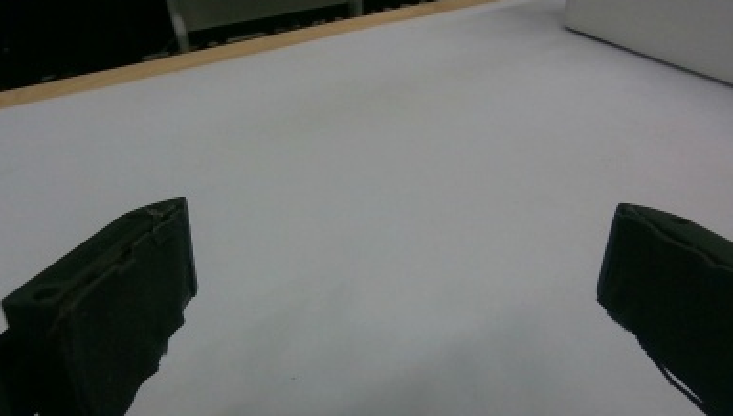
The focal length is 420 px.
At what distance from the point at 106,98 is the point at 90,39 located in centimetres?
149.2

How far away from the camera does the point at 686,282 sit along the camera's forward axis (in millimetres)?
73

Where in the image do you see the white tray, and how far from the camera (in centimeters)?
(680,20), 35.4 centimeters

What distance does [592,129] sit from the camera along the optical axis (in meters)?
0.30

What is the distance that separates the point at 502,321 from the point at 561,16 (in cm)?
44.5

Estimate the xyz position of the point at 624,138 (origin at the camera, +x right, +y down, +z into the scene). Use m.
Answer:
(0.178, -0.048, 0.288)

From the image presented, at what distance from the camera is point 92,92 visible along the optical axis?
0.35 m

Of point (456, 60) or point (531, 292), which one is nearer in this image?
point (531, 292)

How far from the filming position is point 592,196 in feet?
0.79

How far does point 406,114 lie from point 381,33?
0.18 meters

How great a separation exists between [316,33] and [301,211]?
0.35 meters

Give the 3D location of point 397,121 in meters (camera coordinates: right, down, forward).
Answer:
(0.022, -0.064, 0.306)

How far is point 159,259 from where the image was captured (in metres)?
0.07

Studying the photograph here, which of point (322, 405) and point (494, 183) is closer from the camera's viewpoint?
point (322, 405)

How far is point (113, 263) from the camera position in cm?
6.4

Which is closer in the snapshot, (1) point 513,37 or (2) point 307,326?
(2) point 307,326

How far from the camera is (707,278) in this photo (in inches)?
2.73

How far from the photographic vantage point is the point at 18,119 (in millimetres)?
314
